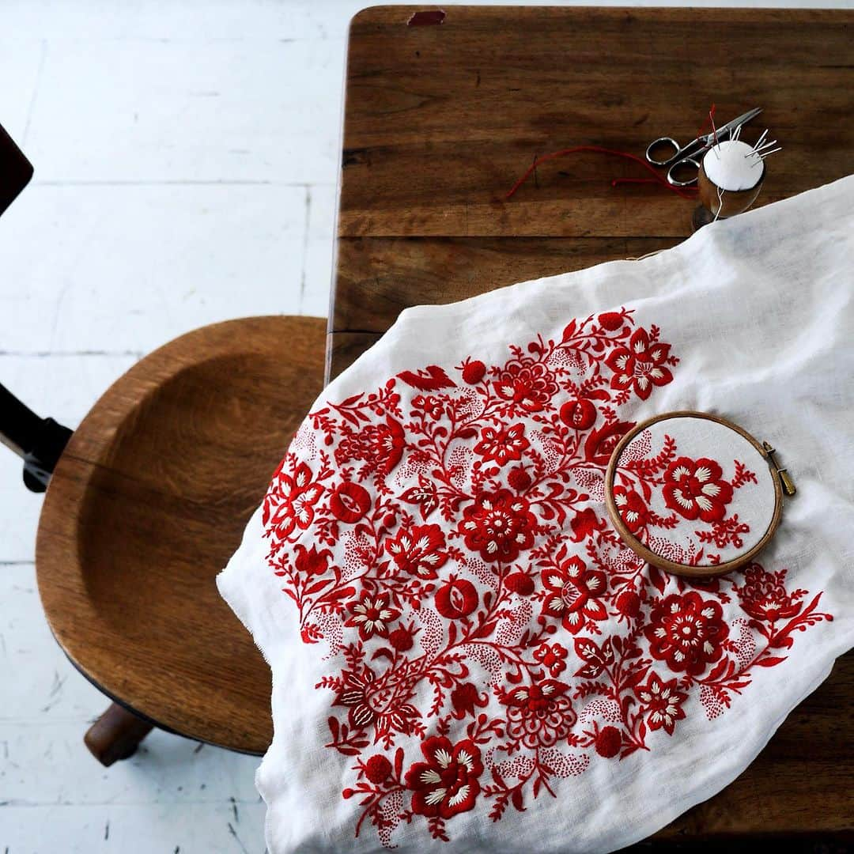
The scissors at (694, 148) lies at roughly 130.6 centimetres from the camera.
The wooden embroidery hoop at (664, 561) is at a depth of 107.2 centimetres.
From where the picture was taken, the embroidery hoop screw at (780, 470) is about 110.5 centimetres away.
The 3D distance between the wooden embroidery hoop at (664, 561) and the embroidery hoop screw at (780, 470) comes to 12.7 centimetres.
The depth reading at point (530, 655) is 106.7 centimetres.
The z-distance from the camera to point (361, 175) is 129.9 centimetres.
